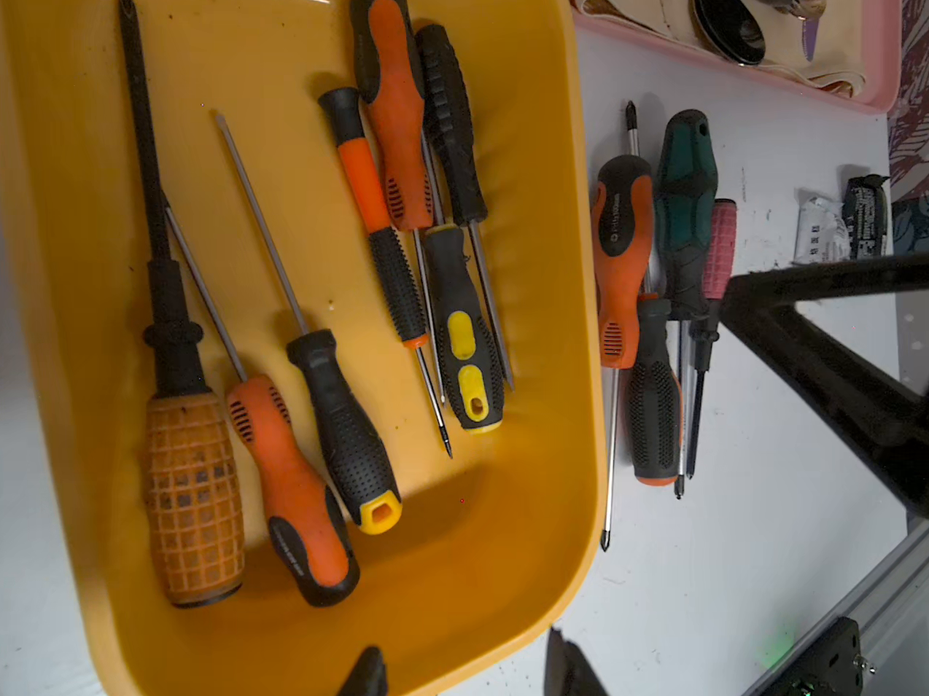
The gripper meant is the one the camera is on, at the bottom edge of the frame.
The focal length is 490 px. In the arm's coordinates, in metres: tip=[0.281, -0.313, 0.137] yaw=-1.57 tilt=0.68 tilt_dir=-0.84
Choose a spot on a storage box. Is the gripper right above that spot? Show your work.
Storage box: pixel (20, 185)
Spot straight below the gripper: (330, 529)
Offset right in the image ≈ -0.074 m
Offset up in the image ≈ 0.090 m
Image right, in the arm's axes = (cos(yaw), sin(yaw)) = (cos(-1.57), sin(-1.57)) = (0.001, -1.000)
Image up, in the arm's axes = (-sin(yaw), cos(yaw)) = (1.000, 0.001)
Move = offset right × image right + offset up × image up = -0.074 × (0.001, -1.000) + 0.090 × (1.000, 0.001) = (0.090, 0.074) m
Goal = tip + move = (0.281, -0.313) + (0.090, 0.074) = (0.371, -0.239) m
Length of the move = √(0.090² + 0.074²) = 0.117 m
Lined up (within 0.02 m)? 0.117 ≥ 0.02, so no
